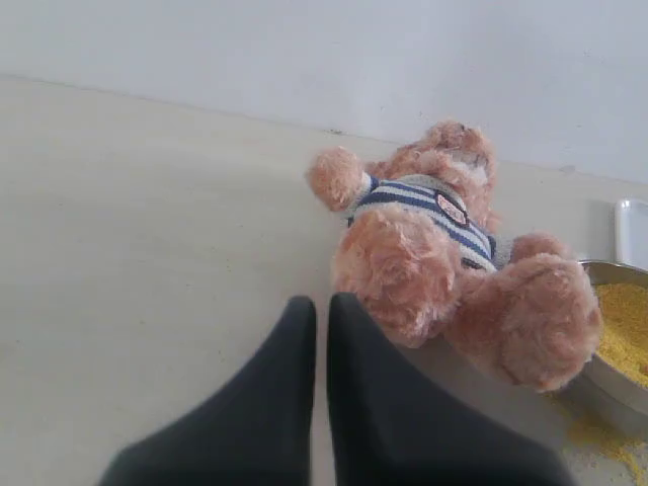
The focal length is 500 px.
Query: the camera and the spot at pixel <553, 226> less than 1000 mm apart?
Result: yes
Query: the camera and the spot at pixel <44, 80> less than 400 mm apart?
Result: no
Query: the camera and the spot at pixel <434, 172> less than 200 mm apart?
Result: no
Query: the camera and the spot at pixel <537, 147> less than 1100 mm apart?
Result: yes
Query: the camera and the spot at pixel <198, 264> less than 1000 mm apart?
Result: yes
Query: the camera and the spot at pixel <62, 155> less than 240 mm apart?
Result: no
